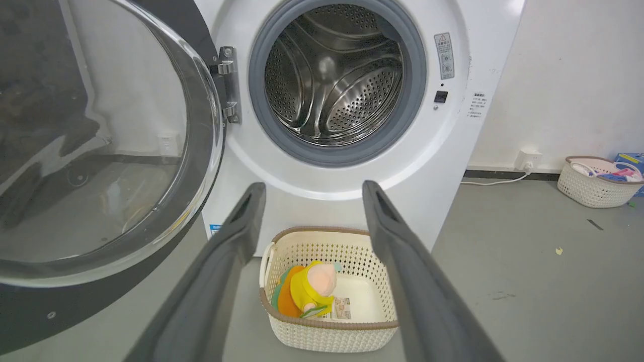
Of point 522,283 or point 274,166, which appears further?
point 522,283

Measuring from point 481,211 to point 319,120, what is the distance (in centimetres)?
73.4

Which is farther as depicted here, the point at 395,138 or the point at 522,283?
the point at 522,283

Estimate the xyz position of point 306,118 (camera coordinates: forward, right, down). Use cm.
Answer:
(87.7, -4.4, -19.9)

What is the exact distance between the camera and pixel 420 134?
517 millimetres

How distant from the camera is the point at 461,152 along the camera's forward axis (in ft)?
1.692

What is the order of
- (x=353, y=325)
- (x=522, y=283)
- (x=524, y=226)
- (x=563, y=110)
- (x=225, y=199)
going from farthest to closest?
1. (x=563, y=110)
2. (x=524, y=226)
3. (x=522, y=283)
4. (x=225, y=199)
5. (x=353, y=325)

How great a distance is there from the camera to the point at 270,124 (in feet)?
1.659

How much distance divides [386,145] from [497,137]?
0.868 metres

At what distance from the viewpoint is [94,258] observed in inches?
9.90

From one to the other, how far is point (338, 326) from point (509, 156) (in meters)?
1.182

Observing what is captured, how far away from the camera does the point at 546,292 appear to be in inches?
25.46

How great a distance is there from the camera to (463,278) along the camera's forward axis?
688 mm

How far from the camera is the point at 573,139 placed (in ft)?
3.543

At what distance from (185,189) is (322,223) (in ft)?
1.137

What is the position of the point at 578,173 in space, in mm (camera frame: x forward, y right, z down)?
(1013, 1141, -6)

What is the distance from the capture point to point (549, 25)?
2.803 ft

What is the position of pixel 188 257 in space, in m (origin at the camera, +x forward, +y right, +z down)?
(0.703, -0.377, 0.241)

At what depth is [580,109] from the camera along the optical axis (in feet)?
3.312

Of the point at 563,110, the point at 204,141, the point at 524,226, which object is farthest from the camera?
the point at 563,110

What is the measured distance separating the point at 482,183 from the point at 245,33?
1.199 meters

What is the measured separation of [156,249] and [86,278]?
0.069m

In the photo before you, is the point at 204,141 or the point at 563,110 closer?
the point at 204,141
